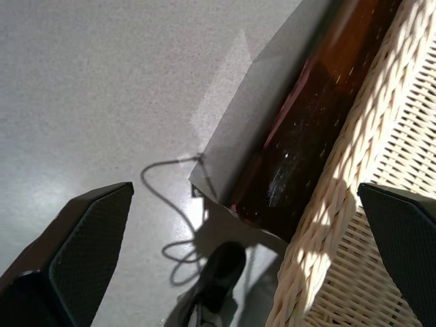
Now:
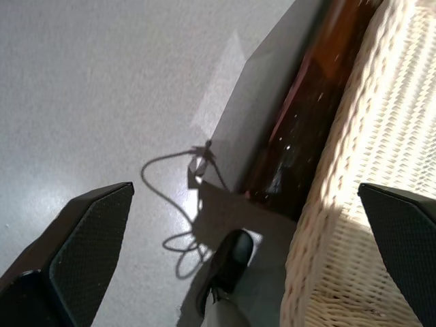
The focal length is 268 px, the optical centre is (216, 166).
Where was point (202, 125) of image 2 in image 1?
[200, 127]
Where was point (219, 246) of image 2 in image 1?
[210, 256]
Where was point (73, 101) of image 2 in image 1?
[66, 92]
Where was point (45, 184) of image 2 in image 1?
[29, 177]
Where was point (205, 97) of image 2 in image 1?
[205, 98]
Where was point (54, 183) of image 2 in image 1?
[39, 177]
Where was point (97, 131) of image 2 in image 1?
[88, 125]
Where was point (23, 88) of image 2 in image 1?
[15, 75]
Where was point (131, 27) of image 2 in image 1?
[133, 19]
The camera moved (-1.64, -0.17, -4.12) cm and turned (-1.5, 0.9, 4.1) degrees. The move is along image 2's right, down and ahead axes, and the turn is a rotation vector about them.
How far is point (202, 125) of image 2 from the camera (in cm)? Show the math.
Same point in image 1: (200, 127)
Lens distortion: small
With the camera's turn undone = (200, 127) rotated by (1.5, -0.9, -4.1) degrees = (193, 121)
Disparity in x = 193 − 202 = -9 px, too small to triangulate
Depth by eye ≈ 58.0 cm
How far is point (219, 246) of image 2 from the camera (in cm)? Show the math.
Same point in image 1: (210, 256)
Lens distortion: small
With the camera's turn undone = (210, 256) rotated by (1.5, -0.9, -4.1) degrees = (212, 249)
Disparity in x = 212 − 219 = -7 px, too small to triangulate
Depth by eye ≈ 57.0 cm
